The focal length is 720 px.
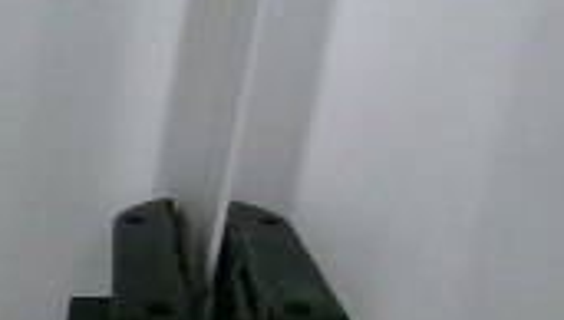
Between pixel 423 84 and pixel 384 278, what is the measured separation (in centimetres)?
4.5

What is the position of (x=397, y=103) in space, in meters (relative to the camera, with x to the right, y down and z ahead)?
(0.025, -0.012, 0.172)

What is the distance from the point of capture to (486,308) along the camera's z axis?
177 millimetres

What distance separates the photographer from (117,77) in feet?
0.527

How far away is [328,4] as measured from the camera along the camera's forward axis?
16.8 centimetres

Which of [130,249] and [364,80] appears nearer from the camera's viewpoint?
[130,249]

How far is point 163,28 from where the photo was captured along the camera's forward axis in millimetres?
161

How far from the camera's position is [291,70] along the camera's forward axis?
16.8cm

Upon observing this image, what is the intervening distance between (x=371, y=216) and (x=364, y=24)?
4.3 centimetres

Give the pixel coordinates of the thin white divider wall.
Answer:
(235,80)

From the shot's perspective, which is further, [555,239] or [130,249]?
[555,239]

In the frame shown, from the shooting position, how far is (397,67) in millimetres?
172

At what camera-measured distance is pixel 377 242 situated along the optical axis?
0.567 feet

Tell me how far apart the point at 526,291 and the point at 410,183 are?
37mm

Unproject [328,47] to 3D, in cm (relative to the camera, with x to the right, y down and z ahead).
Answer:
(0.9, -2.5, 16.9)

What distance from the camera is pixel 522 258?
0.178 meters

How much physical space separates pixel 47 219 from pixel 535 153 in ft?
0.370
